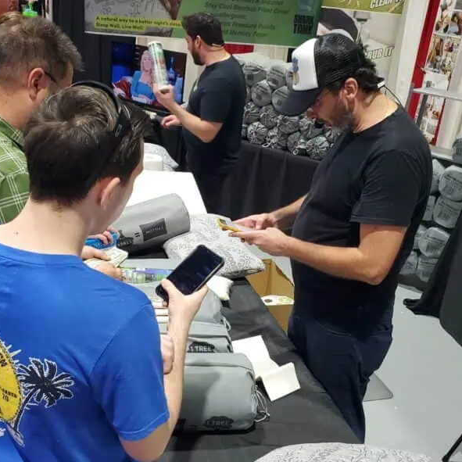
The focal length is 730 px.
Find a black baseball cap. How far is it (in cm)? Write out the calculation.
Pixel: (322, 68)
Opposite edges: (281, 109), (352, 39)
Apparent span = √((352 − 281)² + (109 − 39)²) = 100 px
True span ≈ 25.5 cm
Depth = focal length × true span ÷ apparent span = 730 × 25.5 ÷ 100 = 186.2 cm
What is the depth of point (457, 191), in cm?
352.3
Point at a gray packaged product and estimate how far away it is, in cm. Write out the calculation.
Pixel: (152, 223)
Opposite edges: (118, 237), (186, 209)
Apparent span = √((186 − 118)² + (237 − 209)²) = 74 px
True span ≈ 25.4 cm
Depth = focal length × true span ÷ apparent span = 730 × 25.4 ÷ 74 = 250.6 cm
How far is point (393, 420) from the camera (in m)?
2.78
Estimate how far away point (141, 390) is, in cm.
123.2
